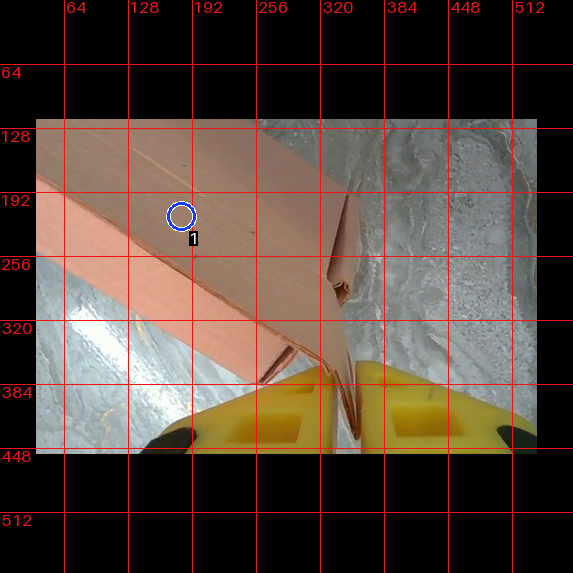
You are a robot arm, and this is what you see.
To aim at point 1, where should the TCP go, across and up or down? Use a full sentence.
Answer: The lateral and vertical move bringing the gripper in line with point 1 is 39 millimeters to the left and 31 millimeters up.
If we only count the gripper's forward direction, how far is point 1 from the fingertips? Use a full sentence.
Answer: In the pointing direction, the distance still to close between the jaws and point 1 is 22 millimeters.
